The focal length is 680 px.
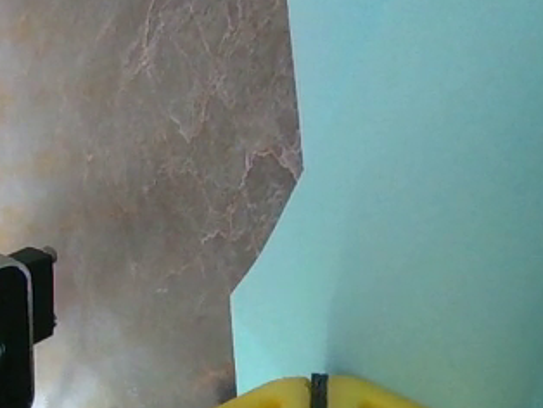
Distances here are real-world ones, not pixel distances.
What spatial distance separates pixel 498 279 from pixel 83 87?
0.195m

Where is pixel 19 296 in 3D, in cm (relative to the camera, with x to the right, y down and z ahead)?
(-5.5, 2.0, 15.4)

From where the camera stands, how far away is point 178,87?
0.165 metres

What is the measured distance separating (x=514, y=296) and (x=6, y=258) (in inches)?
4.46

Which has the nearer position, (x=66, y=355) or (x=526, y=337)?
(x=526, y=337)

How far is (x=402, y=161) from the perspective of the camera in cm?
9.0

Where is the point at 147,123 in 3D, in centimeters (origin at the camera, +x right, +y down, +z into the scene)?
(-3.4, -2.3, 19.0)

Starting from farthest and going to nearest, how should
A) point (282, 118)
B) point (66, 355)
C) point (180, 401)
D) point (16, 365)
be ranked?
1. point (66, 355)
2. point (180, 401)
3. point (16, 365)
4. point (282, 118)

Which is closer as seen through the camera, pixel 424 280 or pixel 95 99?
pixel 424 280

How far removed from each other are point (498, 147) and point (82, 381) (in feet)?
1.017

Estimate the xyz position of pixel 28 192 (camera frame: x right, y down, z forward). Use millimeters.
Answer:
(-134, -7, 387)

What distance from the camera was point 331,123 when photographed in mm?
106

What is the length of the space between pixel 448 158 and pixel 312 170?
0.111 feet

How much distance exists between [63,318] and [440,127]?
12.49 inches

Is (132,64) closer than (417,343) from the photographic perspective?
No

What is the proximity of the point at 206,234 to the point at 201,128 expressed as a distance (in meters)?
0.026

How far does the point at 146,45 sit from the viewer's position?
0.589ft

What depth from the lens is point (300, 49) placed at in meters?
0.113

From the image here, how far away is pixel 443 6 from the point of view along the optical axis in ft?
0.262

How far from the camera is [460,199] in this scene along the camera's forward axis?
0.082 metres

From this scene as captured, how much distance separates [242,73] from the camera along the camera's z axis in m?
0.134

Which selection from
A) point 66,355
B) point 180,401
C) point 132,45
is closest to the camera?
point 132,45

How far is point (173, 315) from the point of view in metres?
0.203
